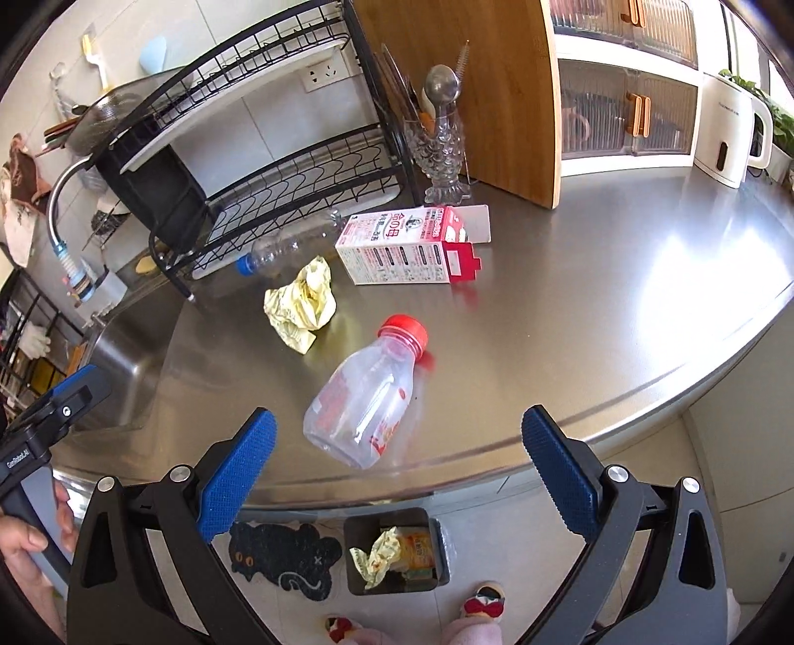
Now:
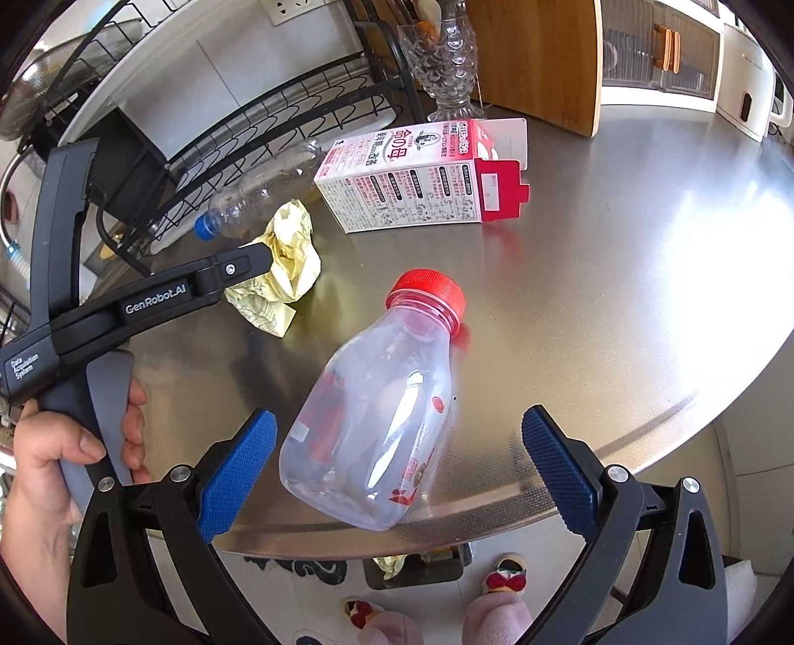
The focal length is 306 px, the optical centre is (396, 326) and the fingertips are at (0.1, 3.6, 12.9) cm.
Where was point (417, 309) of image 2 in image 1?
[396, 339]
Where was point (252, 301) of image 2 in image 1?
[286, 327]
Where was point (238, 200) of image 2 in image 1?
[275, 249]
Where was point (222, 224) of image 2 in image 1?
[260, 265]
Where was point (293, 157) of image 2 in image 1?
[319, 221]
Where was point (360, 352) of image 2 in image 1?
[358, 362]
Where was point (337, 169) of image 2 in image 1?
[351, 240]
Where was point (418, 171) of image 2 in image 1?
[405, 247]
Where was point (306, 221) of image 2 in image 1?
[327, 273]
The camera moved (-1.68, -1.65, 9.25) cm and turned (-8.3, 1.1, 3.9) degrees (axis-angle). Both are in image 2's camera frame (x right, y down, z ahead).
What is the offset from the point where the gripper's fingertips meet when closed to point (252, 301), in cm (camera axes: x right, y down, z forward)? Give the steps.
In image 1: (286, 327)
Lens distortion: too large to triangulate
Depth by eye ≈ 18.6 cm
Right of the camera ≈ -9.5 cm
Down from the camera ≈ -1.6 cm
Offset = (right, down, depth) - fingertips = (-9.5, -1.6, 18.6) - (0.1, 3.6, 12.9) = (-9.6, -5.2, 5.7) cm
Between the fingers? no
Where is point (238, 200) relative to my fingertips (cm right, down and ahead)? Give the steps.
In image 1: (275, 249)
Lens distortion: too large to triangulate
Depth by eye ≈ 25.3 cm
Right of the camera ≈ -15.4 cm
Down from the camera ≈ -12.3 cm
Offset = (right, down, depth) - fingertips = (-15.4, -12.3, 25.3) - (0.1, 3.6, 12.9) = (-15.5, -15.9, 12.4) cm
Between the fingers? no
